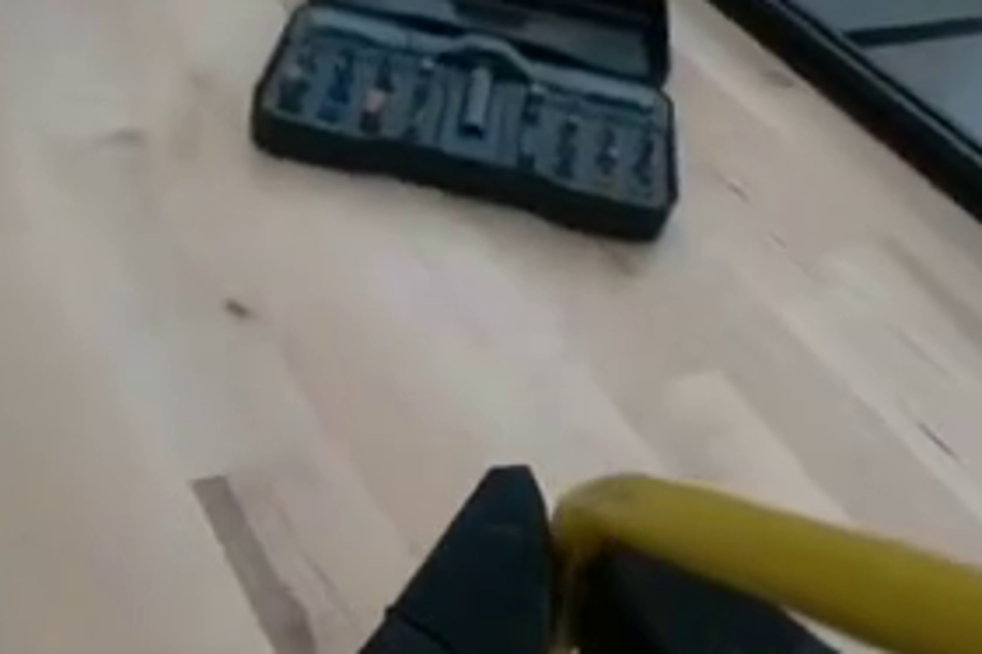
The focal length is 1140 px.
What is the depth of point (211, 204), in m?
0.384
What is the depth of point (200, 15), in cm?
47.0
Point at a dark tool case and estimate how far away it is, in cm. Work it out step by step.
Pixel: (470, 61)
Edges: (294, 14), (670, 107)
Size in pixels = √((670 - 294)² + (107 - 14)²) = 387 px
True size ≈ 15.5 cm
Distance = focal length × true size / size in pixels = 1140 × 15.5 / 387 = 45.7 cm
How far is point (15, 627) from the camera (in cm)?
26.0
